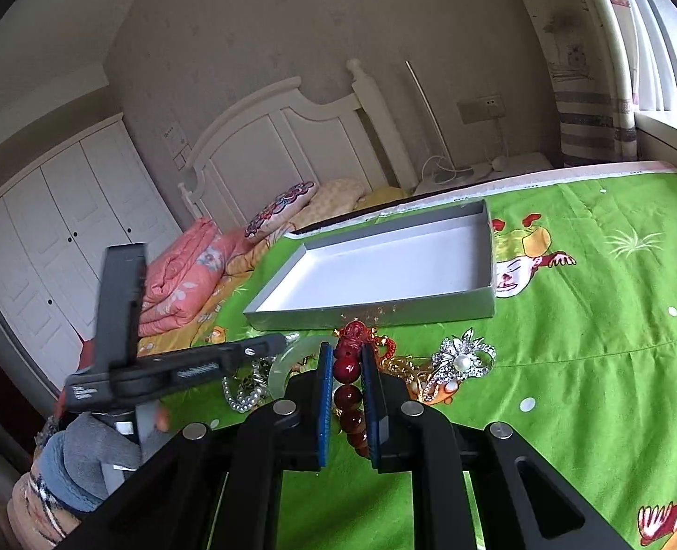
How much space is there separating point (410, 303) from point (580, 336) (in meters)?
0.141

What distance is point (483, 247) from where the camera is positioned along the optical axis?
0.927 feet

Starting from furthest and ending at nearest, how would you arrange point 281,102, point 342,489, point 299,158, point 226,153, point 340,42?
point 226,153 → point 299,158 → point 281,102 → point 340,42 → point 342,489

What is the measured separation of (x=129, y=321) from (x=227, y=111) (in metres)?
1.467

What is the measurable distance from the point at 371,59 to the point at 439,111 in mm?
336

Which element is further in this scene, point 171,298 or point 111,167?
point 111,167

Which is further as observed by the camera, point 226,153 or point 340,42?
point 226,153

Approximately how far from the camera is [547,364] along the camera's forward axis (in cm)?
14.7

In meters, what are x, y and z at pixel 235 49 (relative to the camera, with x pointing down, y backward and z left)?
(-1.133, -1.041, 0.522)

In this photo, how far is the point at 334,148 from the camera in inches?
46.35

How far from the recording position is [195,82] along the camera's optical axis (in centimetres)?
125.0

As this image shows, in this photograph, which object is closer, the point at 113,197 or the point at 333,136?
the point at 333,136

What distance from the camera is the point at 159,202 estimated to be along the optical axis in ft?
6.657

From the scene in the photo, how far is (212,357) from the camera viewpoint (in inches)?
6.14

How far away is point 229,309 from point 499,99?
1.086 m

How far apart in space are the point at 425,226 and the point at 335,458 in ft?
0.972

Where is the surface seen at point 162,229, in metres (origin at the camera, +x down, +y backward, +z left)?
(-0.386, -2.052, 1.461)

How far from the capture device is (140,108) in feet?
5.083

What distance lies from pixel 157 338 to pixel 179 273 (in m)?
0.322

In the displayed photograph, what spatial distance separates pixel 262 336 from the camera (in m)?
0.228

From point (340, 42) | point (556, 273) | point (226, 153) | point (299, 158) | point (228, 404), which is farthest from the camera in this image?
point (226, 153)

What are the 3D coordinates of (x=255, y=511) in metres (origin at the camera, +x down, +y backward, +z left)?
(0.044, -0.038, 0.016)

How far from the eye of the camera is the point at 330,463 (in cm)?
16.8
